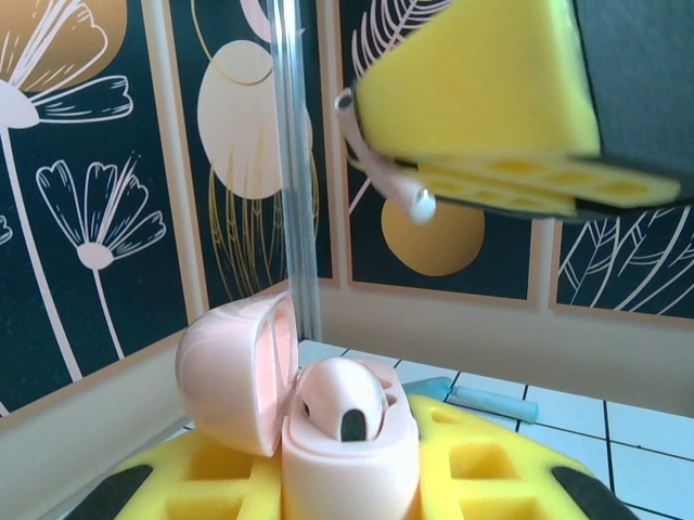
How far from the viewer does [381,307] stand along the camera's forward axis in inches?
31.42

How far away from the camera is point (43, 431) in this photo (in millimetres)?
454

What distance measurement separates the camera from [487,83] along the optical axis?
7.0 centimetres

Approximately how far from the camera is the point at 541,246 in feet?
2.103

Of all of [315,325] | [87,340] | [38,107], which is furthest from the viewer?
[315,325]

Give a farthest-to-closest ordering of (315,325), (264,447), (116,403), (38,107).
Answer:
(315,325), (116,403), (38,107), (264,447)

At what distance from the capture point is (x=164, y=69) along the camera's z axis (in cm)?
55.3

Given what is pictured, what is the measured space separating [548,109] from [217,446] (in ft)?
0.245

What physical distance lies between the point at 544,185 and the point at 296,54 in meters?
0.743

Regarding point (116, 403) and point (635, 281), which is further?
point (635, 281)

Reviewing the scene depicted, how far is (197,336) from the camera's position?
0.066 m

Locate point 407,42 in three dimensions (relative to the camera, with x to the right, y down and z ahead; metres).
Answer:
(0.011, -0.039, 0.075)

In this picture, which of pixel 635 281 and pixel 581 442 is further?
pixel 635 281

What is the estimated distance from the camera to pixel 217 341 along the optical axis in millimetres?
64

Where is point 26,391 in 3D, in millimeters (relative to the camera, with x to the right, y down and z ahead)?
(-328, 133, 437)

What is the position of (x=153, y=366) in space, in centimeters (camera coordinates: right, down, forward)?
(-25.6, 14.0, 57.1)

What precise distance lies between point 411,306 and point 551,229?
26.4cm

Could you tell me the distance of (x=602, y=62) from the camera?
65mm

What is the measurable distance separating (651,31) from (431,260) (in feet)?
2.203

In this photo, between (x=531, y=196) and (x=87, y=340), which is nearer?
(x=531, y=196)

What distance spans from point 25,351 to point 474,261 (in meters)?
0.604

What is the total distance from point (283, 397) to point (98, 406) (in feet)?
1.770

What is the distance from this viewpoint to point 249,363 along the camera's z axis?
61 millimetres
